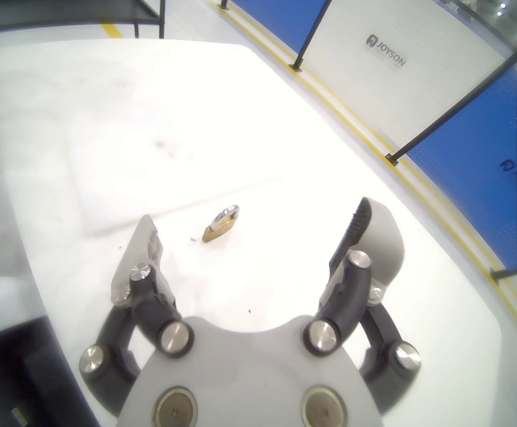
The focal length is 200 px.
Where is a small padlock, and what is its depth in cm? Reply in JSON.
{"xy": [227, 218], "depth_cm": 22.3}
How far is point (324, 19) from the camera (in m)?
1.809
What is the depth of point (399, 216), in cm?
41.0
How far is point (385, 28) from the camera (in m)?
1.507
